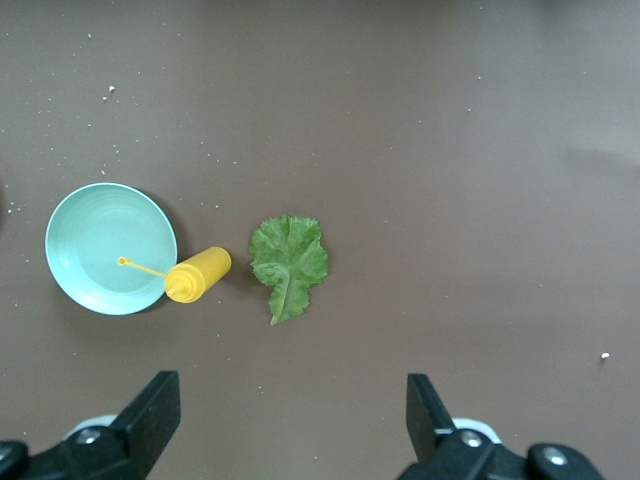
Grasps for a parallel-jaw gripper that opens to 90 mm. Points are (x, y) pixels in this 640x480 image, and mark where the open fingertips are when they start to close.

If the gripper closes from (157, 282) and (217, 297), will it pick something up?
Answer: Yes

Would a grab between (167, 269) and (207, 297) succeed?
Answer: Yes

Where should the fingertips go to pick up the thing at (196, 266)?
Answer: [[173, 256], [205, 303]]

